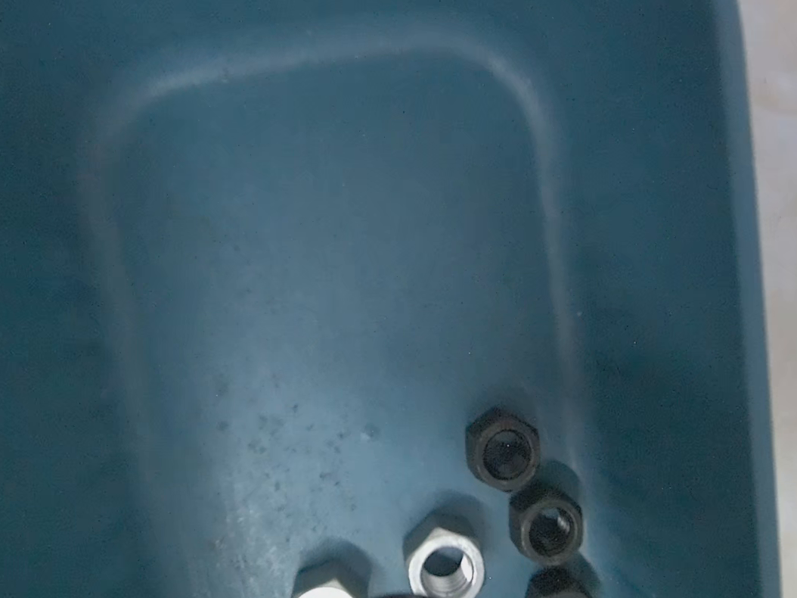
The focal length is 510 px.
- Which direction would be a mistaken instruction for sliding from the shiny silver nut @ x=327, y=586 over to the black nut @ x=548, y=526 in this image, left or right?
- left
- Along the image's horizontal, which way should someone push the black nut @ x=548, y=526 to move it toward the shiny silver nut @ x=327, y=586, left or right?
- left
